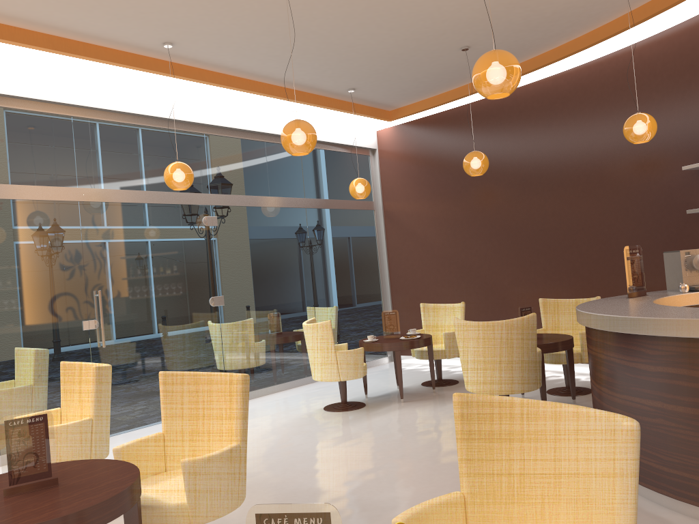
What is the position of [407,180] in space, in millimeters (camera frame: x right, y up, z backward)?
(924, 1291, -9580)

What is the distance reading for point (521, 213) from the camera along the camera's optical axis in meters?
8.22

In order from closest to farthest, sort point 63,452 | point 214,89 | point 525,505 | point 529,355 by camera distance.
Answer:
point 525,505 < point 63,452 < point 529,355 < point 214,89

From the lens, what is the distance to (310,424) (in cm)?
618

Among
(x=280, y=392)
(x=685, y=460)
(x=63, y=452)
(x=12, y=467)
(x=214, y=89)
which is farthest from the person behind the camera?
(x=280, y=392)

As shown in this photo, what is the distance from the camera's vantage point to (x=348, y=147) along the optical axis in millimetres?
9540

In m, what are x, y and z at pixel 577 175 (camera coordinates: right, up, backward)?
(2.85, 1.09, -7.57)

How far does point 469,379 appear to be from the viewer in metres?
5.34

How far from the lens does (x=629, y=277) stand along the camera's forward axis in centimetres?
483

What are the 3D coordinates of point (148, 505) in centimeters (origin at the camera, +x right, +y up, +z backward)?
(-97, -117, -291)

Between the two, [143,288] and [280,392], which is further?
[280,392]

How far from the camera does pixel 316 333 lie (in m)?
6.54

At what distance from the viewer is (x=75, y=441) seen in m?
4.00

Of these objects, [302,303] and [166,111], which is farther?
[302,303]

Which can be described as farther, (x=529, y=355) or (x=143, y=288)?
(x=143, y=288)

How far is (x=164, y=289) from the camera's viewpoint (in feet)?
22.9

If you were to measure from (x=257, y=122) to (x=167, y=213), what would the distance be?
1.87 m

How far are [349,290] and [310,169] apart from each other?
6.34ft

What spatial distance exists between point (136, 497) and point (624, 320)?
109 inches

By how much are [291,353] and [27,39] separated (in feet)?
15.8

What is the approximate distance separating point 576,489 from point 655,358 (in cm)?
174

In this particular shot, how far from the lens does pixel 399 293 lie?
9.79 meters

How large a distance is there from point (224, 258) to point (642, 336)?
17.4 feet
